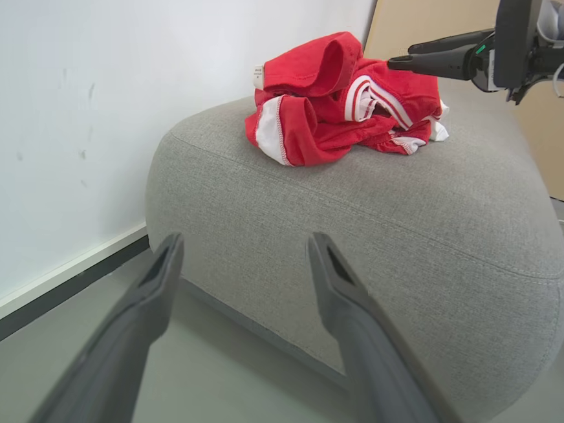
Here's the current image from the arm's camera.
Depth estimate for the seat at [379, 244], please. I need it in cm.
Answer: About 34.1 centimeters from the camera.
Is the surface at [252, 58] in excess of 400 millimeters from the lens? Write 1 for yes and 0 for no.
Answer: 1
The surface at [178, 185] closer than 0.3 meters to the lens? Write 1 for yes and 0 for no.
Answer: 0
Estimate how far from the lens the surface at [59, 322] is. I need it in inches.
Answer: Looks like 18.5 inches.
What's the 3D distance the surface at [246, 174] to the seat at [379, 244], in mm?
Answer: My estimate is 173 millimeters.
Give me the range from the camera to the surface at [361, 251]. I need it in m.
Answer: Depth: 0.346 meters.
